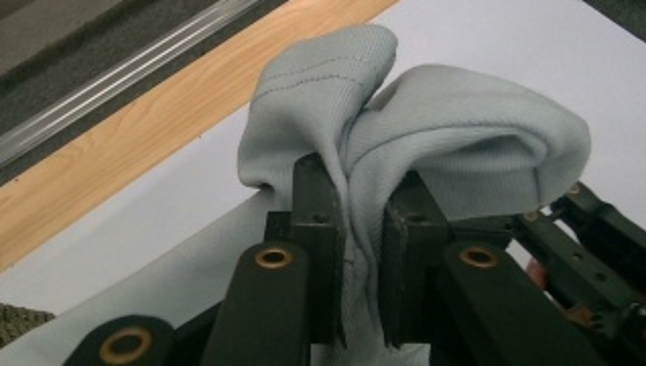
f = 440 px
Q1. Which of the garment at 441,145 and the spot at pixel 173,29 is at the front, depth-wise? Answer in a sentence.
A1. Of the garment at 441,145 and the spot at pixel 173,29, the shallower in depth is the garment at 441,145.

